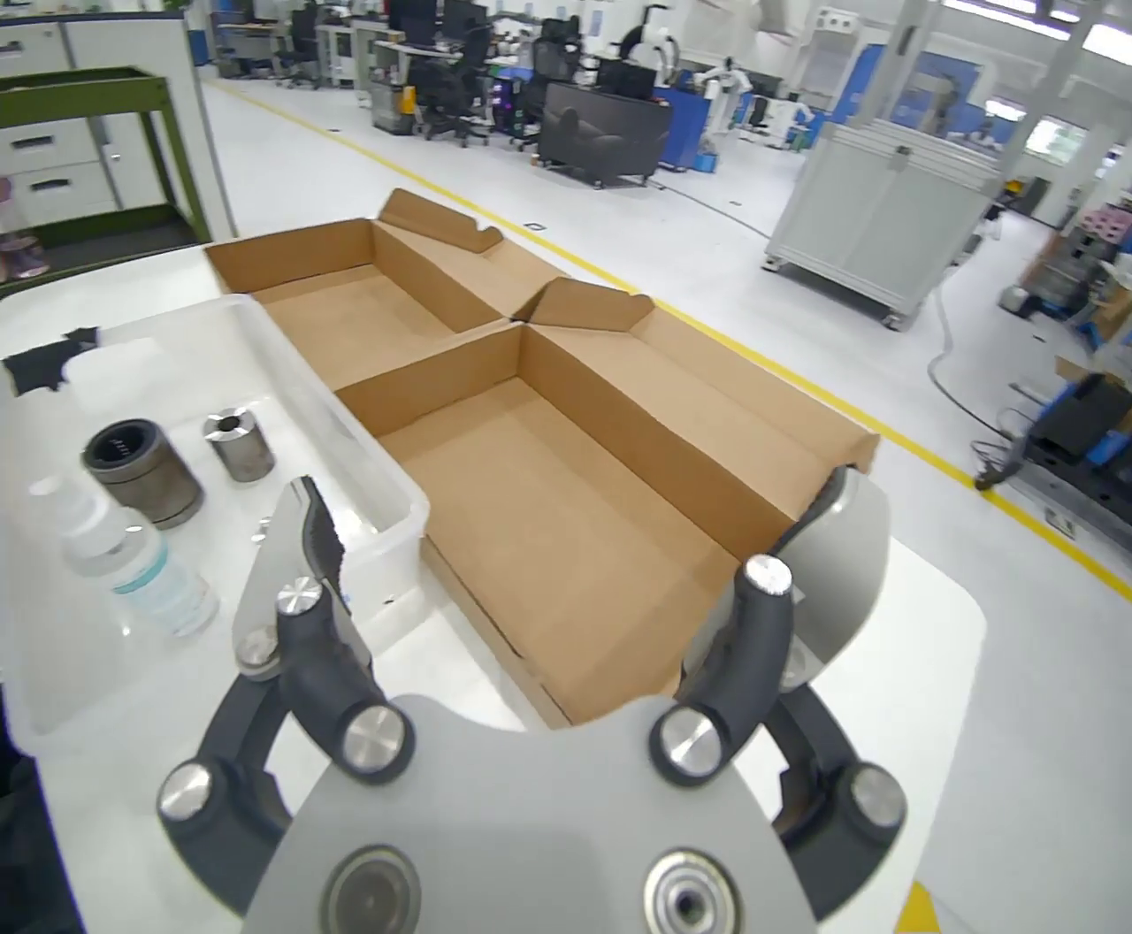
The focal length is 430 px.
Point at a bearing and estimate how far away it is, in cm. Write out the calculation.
Position in the image: (142, 473)
Endpoints: (104, 428), (190, 518)
Size in the image = √((190 - 104)² + (518 - 428)²) = 124 px
Real size ≈ 8.6 cm
Distance from the camera = focal length × real size / size in the image = 430 × 8.6 / 124 = 29.8 cm
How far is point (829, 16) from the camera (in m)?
5.18
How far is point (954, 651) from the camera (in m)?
0.34
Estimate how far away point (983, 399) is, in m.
1.93
